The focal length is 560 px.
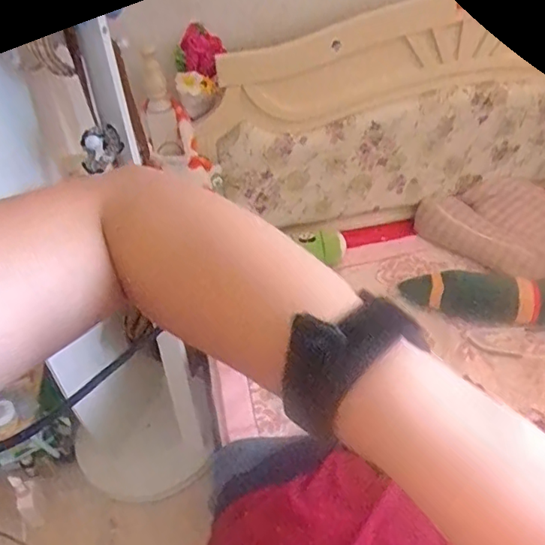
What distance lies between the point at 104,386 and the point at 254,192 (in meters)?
0.623

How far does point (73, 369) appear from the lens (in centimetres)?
135.6

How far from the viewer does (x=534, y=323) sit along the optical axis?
122.5 centimetres

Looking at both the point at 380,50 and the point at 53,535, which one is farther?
the point at 53,535

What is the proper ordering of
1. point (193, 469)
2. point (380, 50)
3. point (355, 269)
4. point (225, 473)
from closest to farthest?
point (225, 473) < point (380, 50) < point (355, 269) < point (193, 469)

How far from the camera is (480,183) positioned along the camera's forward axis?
1.434 meters

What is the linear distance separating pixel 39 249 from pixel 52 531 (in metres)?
1.464

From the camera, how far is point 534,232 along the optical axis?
1386 mm

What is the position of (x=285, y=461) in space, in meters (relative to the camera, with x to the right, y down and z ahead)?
(0.023, 0.333, 0.983)

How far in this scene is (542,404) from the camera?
1079mm

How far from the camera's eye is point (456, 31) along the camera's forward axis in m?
1.199

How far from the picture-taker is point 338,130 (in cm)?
127.1

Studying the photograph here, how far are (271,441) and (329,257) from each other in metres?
0.498

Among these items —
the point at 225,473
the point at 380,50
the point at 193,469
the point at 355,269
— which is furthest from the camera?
the point at 193,469

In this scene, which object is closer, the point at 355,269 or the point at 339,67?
the point at 339,67

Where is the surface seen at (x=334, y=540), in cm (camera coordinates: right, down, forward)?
(9.4, 40.5, 84.3)

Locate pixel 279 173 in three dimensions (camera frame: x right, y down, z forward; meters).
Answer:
(0.017, -0.232, 1.310)

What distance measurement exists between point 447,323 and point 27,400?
100.7 centimetres

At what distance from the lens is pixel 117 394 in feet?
4.768

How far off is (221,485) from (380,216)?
778 mm

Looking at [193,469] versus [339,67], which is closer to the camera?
[339,67]

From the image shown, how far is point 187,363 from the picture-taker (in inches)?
54.25
